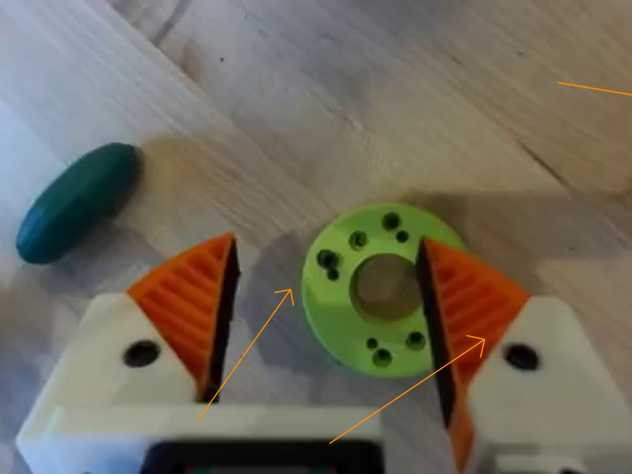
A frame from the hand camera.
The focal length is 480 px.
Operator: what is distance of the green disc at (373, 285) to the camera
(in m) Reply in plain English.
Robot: About 0.258 meters from the camera.
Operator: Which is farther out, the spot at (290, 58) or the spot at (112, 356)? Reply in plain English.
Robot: That's the spot at (290, 58).
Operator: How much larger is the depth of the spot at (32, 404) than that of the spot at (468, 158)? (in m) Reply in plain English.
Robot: Just about 0.054 meters.
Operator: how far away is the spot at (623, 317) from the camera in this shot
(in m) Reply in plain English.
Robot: It's about 0.239 meters away.
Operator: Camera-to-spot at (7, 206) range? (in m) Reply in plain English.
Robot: It's 0.305 meters away.
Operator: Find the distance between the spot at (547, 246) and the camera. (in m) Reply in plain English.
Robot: The camera is 0.245 meters from the spot at (547, 246).
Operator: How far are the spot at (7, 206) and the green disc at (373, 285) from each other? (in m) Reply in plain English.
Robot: About 0.235 meters.
